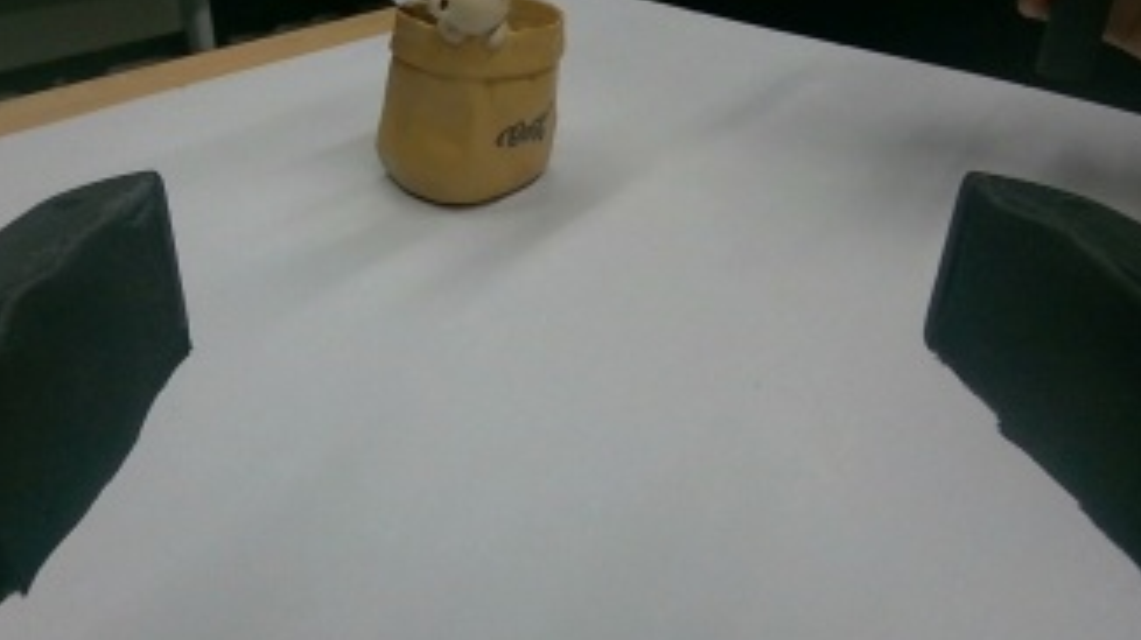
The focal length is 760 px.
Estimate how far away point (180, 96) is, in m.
0.44
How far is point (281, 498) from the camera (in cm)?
20.2
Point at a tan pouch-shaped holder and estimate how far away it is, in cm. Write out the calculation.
Pixel: (463, 138)
Opposite edges: (386, 89), (553, 104)
Span in pixels = √((553 - 386)² + (104 - 89)²) = 168 px
True span ≈ 7.4 cm
Depth = focal length · true span / span in pixels = 760 · 7.4 / 168 = 33.5 cm
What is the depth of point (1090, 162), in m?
0.43
